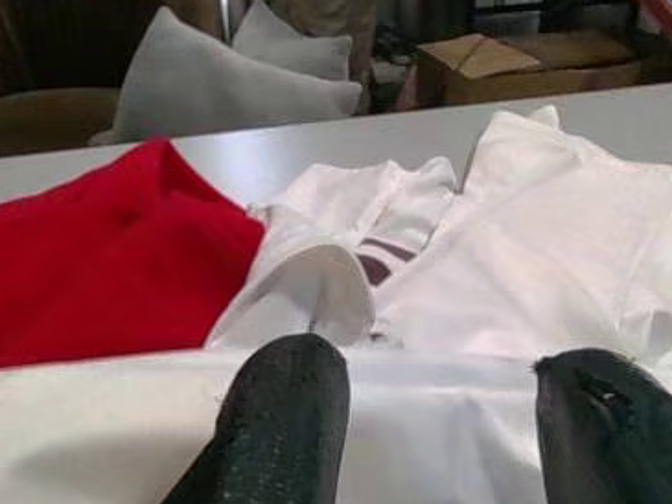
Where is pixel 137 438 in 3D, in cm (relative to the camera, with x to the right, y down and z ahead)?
(-4.0, 3.8, 15.0)

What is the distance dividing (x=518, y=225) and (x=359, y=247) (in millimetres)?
98

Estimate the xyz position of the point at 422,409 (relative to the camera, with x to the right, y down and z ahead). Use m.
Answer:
(0.022, 0.041, 0.191)

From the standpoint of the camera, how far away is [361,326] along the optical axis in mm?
265

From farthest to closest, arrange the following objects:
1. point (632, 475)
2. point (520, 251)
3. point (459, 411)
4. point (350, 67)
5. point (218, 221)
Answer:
point (350, 67) > point (520, 251) > point (218, 221) > point (459, 411) > point (632, 475)

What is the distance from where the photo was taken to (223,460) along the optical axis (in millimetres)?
67

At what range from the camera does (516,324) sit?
0.301 metres

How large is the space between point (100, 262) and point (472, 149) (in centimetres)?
35.2

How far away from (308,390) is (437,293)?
0.251 metres

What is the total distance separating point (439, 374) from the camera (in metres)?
0.209

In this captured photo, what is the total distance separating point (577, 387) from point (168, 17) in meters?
1.216

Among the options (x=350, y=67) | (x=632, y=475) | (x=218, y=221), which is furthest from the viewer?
(x=350, y=67)

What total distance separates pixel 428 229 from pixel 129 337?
209 mm

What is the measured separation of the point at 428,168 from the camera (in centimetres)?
49.7

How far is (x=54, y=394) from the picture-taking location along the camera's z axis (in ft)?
0.510

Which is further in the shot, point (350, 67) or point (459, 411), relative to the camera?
point (350, 67)

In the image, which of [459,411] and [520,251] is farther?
[520,251]

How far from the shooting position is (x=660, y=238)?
395 millimetres

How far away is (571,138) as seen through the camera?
1.749ft

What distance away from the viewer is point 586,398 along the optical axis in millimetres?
80

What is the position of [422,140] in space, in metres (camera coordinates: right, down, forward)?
(0.067, -0.084, 0.581)

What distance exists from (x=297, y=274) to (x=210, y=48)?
3.196 feet

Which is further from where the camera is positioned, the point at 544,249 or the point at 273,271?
the point at 544,249
